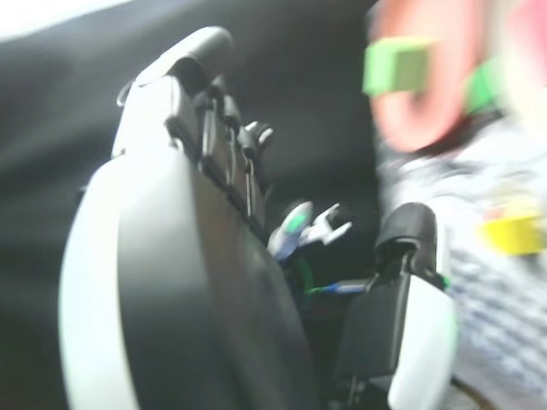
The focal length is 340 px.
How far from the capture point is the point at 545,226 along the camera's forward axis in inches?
9.27

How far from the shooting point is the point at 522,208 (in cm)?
25.4

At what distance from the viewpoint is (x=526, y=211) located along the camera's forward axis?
25.1 cm

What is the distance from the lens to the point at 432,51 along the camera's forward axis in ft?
1.12
